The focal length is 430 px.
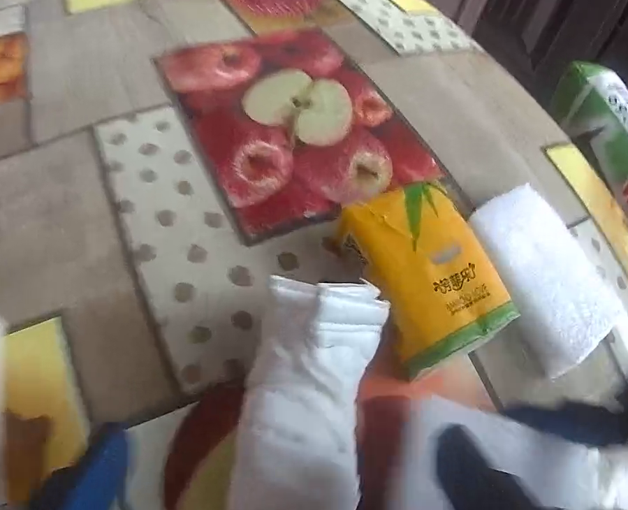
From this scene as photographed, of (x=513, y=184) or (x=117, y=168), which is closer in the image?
(x=117, y=168)

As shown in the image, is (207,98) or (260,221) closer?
(260,221)

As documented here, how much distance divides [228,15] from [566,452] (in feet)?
1.120

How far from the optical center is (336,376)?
5.27 inches

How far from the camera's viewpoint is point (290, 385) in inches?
5.02

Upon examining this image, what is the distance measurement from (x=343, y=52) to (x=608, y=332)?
0.238 metres

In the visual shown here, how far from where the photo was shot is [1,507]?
0.100 metres

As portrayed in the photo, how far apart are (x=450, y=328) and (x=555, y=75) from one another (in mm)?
1728

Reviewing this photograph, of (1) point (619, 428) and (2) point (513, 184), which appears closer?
(1) point (619, 428)

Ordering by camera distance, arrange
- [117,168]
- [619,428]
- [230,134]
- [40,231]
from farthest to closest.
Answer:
[230,134] > [117,168] > [40,231] > [619,428]

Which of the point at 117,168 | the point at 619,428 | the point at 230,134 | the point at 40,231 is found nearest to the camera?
the point at 619,428

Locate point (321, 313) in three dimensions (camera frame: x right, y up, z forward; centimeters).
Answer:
(0.2, -1.8, 13.4)

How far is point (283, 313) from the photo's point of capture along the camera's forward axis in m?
0.138

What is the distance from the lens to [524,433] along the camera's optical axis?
5.55 inches

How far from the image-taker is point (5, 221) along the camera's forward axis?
0.171 metres

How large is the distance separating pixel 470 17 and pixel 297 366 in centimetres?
101.7

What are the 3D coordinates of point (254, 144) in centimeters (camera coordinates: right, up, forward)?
(-3.0, 5.8, 22.0)

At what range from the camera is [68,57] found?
9.49 inches

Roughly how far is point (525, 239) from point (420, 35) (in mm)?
199

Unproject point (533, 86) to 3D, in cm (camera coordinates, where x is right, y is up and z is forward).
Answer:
(89.7, 71.5, 151.0)

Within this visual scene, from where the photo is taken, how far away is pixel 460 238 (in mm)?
174

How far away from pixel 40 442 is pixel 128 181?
0.127m

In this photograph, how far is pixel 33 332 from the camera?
0.483ft
